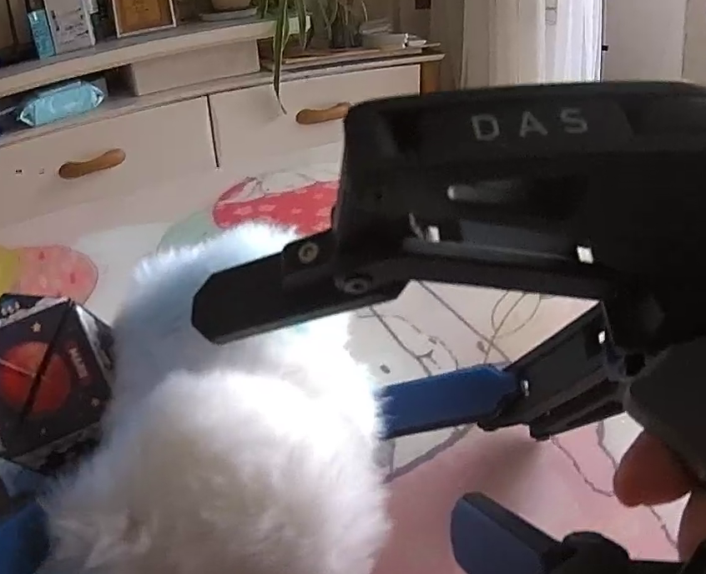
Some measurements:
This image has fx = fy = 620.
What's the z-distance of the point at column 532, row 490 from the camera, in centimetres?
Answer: 21.4 centimetres.
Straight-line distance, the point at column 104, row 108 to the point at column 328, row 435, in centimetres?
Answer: 125.0 centimetres.
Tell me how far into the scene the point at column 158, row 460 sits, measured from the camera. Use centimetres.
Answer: 12.9 centimetres.
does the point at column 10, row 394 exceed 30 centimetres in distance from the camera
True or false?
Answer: False.
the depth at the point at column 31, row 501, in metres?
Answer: 0.117 metres.
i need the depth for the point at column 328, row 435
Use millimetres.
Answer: 146 millimetres.
